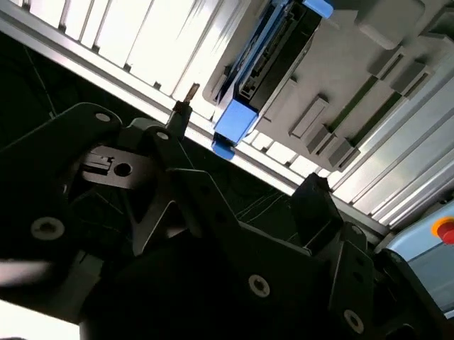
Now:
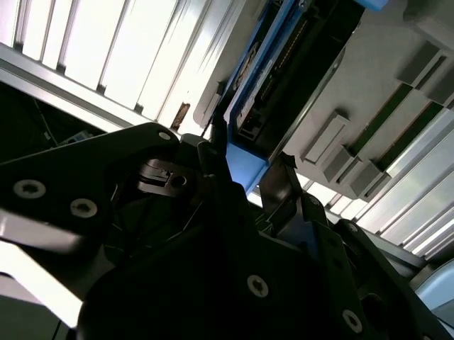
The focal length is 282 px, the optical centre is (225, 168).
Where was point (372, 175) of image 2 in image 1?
[345, 150]
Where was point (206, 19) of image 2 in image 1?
[218, 15]
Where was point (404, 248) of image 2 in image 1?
[372, 217]
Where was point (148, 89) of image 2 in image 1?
[166, 69]
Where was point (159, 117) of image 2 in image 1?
[174, 94]
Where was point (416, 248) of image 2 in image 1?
[382, 218]
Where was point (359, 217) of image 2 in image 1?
[335, 188]
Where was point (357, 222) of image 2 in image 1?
[334, 193]
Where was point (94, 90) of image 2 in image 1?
[121, 67]
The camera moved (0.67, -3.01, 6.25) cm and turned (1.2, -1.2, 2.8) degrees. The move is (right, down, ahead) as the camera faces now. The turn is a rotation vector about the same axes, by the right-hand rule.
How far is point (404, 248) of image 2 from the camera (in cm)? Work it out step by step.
Same point in image 1: (372, 217)
Lens distortion: small
Without the rotation = (372, 217) rotated by (-1.2, 1.2, -2.8) degrees = (383, 216)
Disparity in y = 216 − 248 = -32 px
Pixels from centre = 216 − 168 = 48 px
Depth = (focal length × move down − pixels from centre × move ahead) ÷ disparity = (282 × (-3.01) − 48 × 6.25) ÷ (-32) = (-848.82 − 300) ÷ (-32) = -1148.82 ÷ (-32) = 35.9 cm
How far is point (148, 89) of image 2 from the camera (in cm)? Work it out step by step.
Same point in image 1: (166, 69)
Lens distortion: small
Without the rotation = (166, 69) rotated by (-1.2, 1.2, -2.8) degrees = (168, 79)
Disparity in x = 168 − 148 = 20 px
Pixels from centre = 168 − 225 = -57 px
Depth = (focal length × move right − pixels from centre × move ahead) ÷ disparity = (282 × 0.67 − (-57) × 6.25) ÷ 20 = (188.94 − (-356.25)) ÷ 20 = 545.19 ÷ 20 = 27.3 cm
